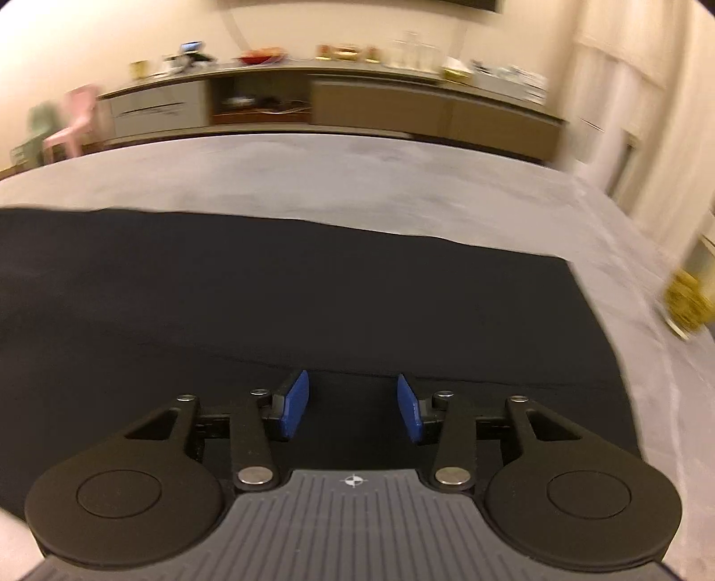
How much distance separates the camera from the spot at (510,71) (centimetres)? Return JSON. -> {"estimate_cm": 124.1}
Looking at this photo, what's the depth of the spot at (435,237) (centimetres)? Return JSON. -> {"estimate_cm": 23.9}
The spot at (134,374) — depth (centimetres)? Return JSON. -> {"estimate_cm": 12.3}
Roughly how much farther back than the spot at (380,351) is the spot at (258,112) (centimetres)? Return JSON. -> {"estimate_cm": 106.9}
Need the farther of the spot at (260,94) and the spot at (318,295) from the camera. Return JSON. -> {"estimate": "spot at (260,94)"}
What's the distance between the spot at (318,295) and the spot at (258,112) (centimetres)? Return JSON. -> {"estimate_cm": 137.9}
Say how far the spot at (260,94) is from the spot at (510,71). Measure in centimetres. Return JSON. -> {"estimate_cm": 123.6}
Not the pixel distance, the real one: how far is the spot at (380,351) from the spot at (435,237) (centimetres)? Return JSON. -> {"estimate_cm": 11.2}
